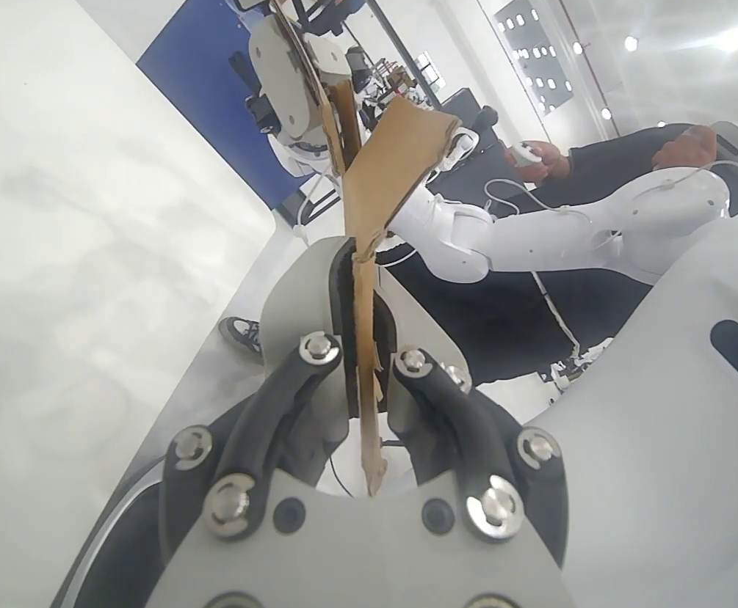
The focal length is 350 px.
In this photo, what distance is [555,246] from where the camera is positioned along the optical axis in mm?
494

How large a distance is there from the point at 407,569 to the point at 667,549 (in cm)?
31.0

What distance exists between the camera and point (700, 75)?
3.982m

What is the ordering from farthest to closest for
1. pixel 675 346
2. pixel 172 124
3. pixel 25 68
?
pixel 172 124
pixel 25 68
pixel 675 346

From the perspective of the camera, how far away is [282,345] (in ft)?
0.344

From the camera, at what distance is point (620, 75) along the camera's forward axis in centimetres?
512.7

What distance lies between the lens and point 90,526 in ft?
0.813

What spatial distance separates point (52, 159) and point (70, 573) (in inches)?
14.94

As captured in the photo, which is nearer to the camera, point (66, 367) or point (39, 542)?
point (39, 542)

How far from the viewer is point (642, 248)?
1.384ft

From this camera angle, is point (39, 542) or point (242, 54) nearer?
point (39, 542)

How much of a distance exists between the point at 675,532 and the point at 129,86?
806 millimetres

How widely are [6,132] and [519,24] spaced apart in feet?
25.674

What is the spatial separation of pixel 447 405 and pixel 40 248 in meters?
0.391

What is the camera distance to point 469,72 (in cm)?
605.7

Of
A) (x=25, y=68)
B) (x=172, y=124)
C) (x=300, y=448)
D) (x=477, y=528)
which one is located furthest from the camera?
(x=172, y=124)

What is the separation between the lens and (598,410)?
0.313 metres

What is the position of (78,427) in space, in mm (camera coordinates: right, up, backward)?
(-226, -97, -269)

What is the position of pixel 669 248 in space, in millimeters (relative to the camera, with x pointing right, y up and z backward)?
(354, 63, -396)

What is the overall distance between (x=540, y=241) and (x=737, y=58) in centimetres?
569.3

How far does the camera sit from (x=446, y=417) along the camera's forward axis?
0.080 meters

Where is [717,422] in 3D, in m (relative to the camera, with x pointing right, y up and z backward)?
(0.241, -0.083, -0.234)

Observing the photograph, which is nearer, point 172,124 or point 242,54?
point 172,124
